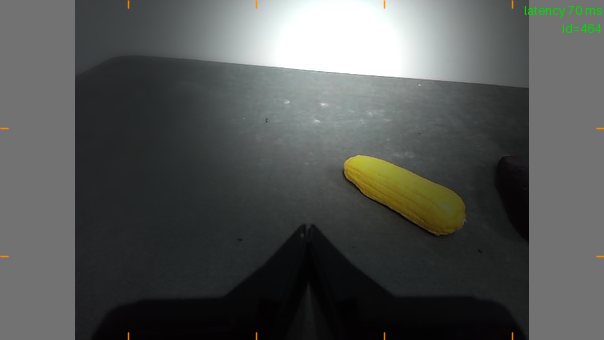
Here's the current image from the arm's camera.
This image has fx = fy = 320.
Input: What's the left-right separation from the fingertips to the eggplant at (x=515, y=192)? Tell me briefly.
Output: Should be 8.7 inches right.
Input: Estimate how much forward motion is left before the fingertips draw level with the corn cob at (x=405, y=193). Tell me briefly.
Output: Around 6.6 inches forward.
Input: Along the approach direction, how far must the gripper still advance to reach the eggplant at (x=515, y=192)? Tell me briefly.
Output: Something like 7.9 inches.
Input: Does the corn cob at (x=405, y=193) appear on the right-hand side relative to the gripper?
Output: Yes
